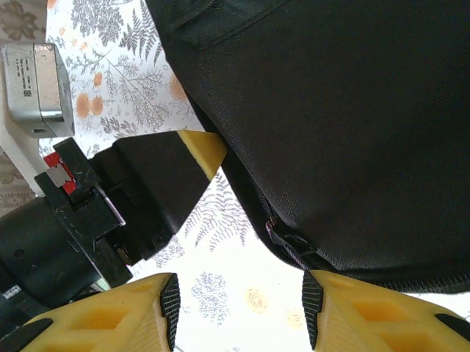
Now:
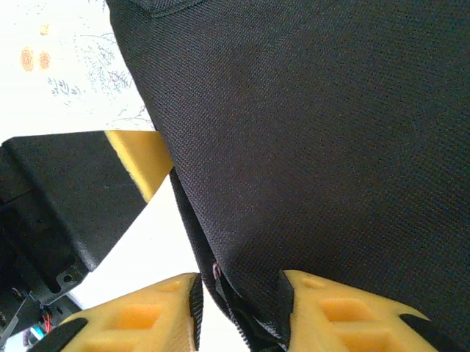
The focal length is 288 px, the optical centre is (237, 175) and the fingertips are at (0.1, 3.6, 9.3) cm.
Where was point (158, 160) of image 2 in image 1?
[215, 151]
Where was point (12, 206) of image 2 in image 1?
[120, 187]
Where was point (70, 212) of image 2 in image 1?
[158, 190]
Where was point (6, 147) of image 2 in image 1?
[114, 147]
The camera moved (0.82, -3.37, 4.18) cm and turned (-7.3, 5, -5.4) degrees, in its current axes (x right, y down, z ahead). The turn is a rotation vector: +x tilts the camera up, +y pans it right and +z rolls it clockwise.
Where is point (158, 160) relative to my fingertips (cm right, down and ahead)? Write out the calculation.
Same point in image 1: (215, 151)
Lens distortion: small
With the camera's turn undone = (215, 151) rotated by (7.3, -5, 5.4) degrees = (193, 110)
Parallax in y = 110 - 160 = -50 px
Pixels from centre = 110 - 175 = -65 px
Depth = (focal length · move down - pixels from centre · move ahead) / parallax = (288 · (-3.37) - (-65) · 4.18) / (-50) = (-970.56 - (-271.7)) / (-50) = -698.86 / (-50) = 14.0 cm
Right of the camera = (x - centre x) · depth / focal length = (158 - 237) · 14.0 / 288 = -3.8 cm
Down from the camera = (y - centre y) · depth / focal length = (160 - 175) · 14.0 / 288 = -0.7 cm
Offset = (right, down, depth) - fingertips = (-3.8, -0.7, 14.0) - (0.1, 3.6, 9.3) = (-3.9, -4.3, 4.7) cm
Is that point where the fingertips would close? no
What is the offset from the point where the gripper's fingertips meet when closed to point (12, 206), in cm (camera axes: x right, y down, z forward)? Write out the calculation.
Same point in image 1: (120, 187)
Lens distortion: small
With the camera's turn undone = (120, 187) rotated by (7.3, -5, 5.4) degrees = (90, 137)
Parallax in x = 90 - 12 = 78 px
Pixels from centre = 90 - 237 = -147 px
Depth = (focal length · move right - pixels from centre · move ahead) / parallax = (288 · 0.82 - (-147) · 4.18) / 78 = (236.16 - (-614.46)) / 78 = 850.62 / 78 = 10.9 cm
Right of the camera = (x - centre x) · depth / focal length = (12 - 237) · 10.9 / 288 = -8.5 cm
Down from the camera = (y - centre y) · depth / focal length = (206 - 175) · 10.9 / 288 = 1.2 cm
Offset = (right, down, depth) - fingertips = (-8.5, 1.2, 10.9) - (0.1, 3.6, 9.3) = (-8.6, -2.4, 1.6) cm
Is that point where the fingertips would close? no
